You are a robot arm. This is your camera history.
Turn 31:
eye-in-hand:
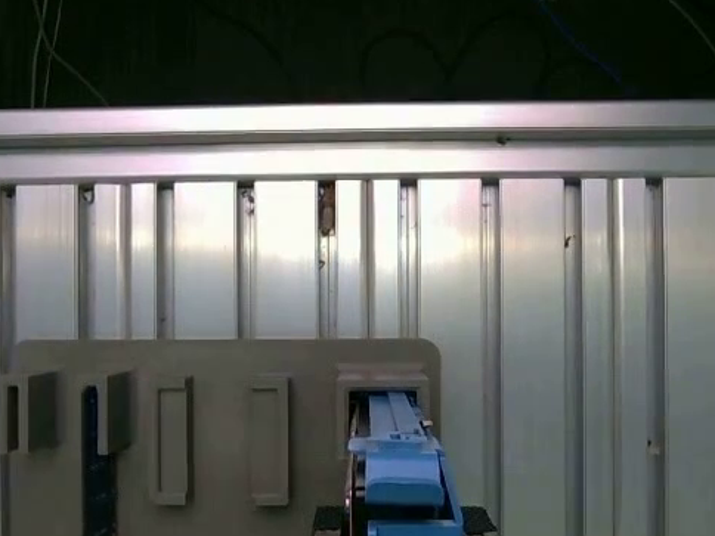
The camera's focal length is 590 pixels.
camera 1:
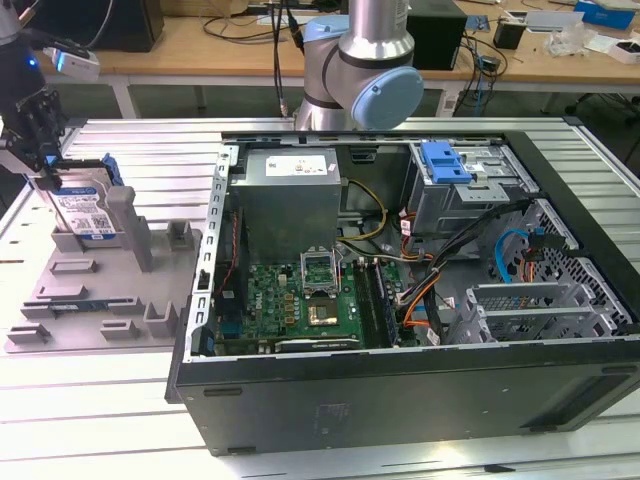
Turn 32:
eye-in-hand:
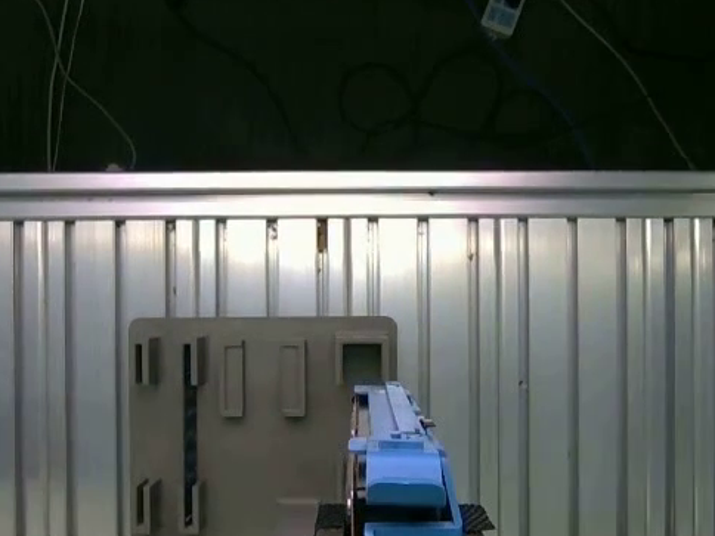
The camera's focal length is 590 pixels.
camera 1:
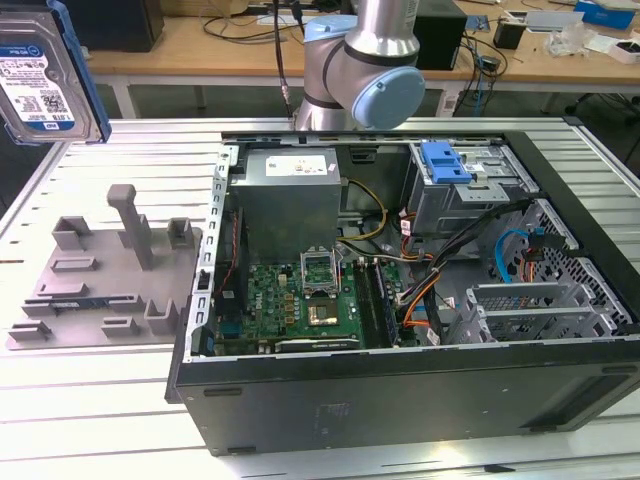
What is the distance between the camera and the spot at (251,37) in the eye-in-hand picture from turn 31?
I'd estimate 113.4 centimetres.
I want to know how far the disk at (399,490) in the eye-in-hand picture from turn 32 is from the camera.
12.4 centimetres.
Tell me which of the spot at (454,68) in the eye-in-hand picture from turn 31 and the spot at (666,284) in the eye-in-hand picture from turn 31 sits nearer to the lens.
The spot at (666,284) in the eye-in-hand picture from turn 31, I think.
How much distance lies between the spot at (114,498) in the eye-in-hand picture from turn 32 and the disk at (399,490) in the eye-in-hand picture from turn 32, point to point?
About 40.2 centimetres, straight-line.
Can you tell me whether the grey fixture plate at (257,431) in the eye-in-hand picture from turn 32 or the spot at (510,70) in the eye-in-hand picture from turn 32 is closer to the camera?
The grey fixture plate at (257,431) in the eye-in-hand picture from turn 32 is the nearer one.
